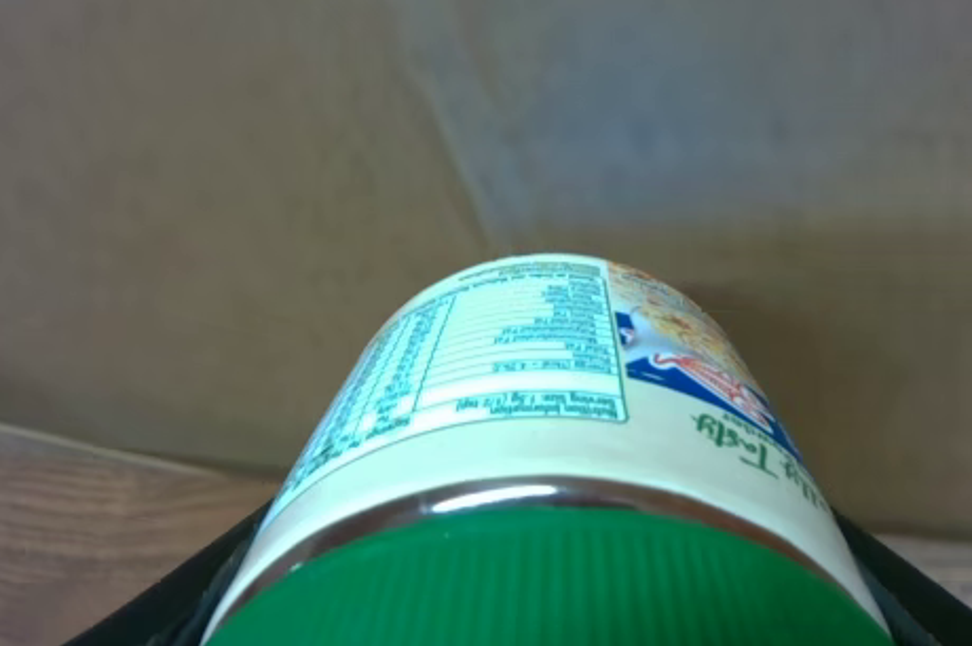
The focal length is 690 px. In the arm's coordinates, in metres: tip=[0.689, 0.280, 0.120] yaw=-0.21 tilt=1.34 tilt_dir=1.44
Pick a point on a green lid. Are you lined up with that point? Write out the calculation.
Green lid: at (516, 585)
Going straight down, the gripper lands at: (558, 535)
Error right in the picture ≈ 0.007 m, after correcting for the viewing angle (in raw pixels, the point is left of the landing spot)
Error up in the picture ≈ -0.025 m
Picture right, in the arm's axes = (cos(yaw), sin(yaw)) = (cos(-0.21), sin(-0.21)) = (0.978, -0.208)
Picture up, in the arm's axes = (-sin(yaw), cos(yaw)) = (0.208, 0.978)
Move = error right × picture right + error up × picture up = 0.007 × (0.978, -0.208) + (-0.025) × (0.208, 0.978) = (0.002, -0.026) m
Target = tip + move = (0.689, 0.280) + (0.002, -0.026) = (0.691, 0.254) m
Length of the move = √(0.002² + (-0.026)²) = 0.026 m
Lined up (within 0.02 m)? 0.026 ≥ 0.02, so no
